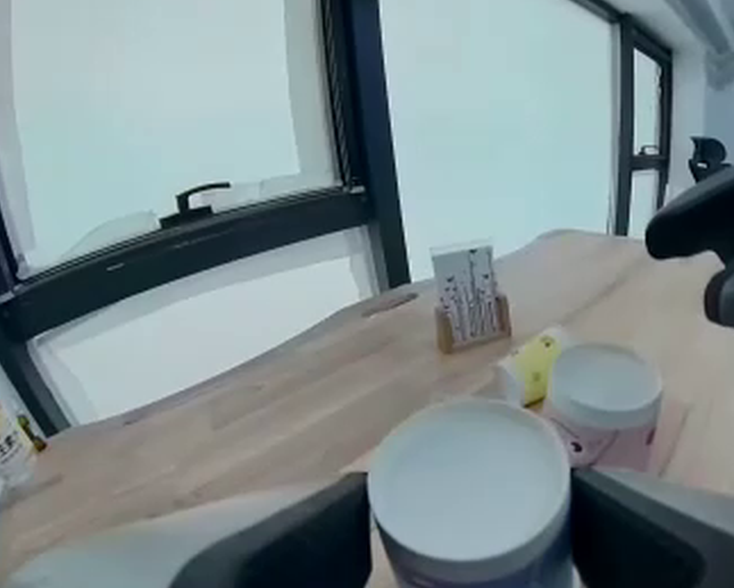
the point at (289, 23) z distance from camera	75 cm
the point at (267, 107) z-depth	80 cm
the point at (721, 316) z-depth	8 cm
